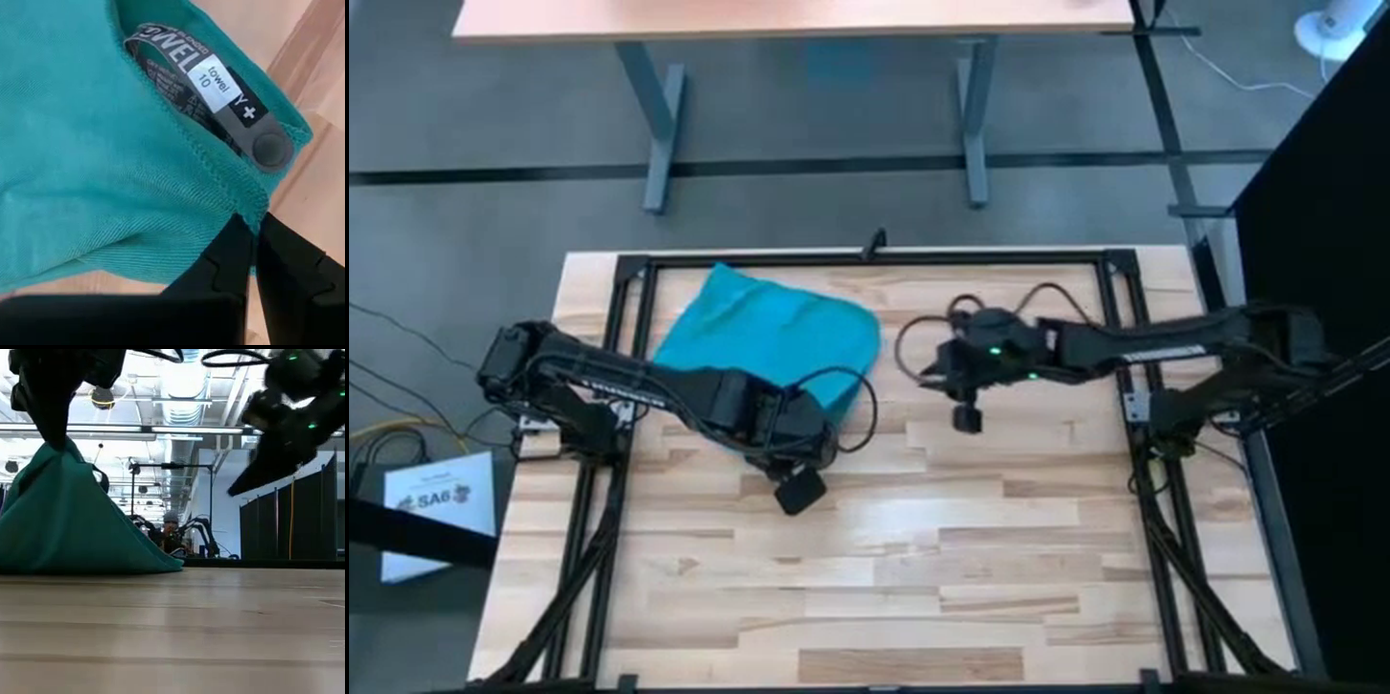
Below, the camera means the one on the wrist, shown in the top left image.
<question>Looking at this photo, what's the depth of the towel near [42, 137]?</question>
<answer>Seen from the camera, the towel near [42, 137] lies at a depth of 24.0 cm.</answer>
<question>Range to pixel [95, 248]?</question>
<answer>Looking through the camera, pixel [95, 248] is about 21.9 cm away.</answer>
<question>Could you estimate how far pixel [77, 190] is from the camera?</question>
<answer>From the look of it, pixel [77, 190] is 23.5 cm from the camera.</answer>
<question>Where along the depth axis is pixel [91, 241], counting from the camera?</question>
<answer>Along the camera's viewing axis, pixel [91, 241] is 22.0 cm out.</answer>
